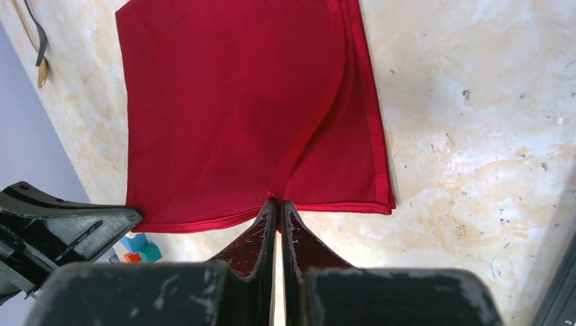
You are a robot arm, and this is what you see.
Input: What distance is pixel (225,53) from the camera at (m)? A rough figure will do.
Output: 0.25 metres.
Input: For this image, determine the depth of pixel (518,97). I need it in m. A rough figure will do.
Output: 0.15 metres.
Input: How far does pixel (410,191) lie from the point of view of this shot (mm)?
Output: 209 millimetres.
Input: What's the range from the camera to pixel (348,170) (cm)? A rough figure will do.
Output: 22 centimetres.
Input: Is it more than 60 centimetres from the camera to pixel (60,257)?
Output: Nope.
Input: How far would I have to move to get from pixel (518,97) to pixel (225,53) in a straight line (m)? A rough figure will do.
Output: 0.21 metres.
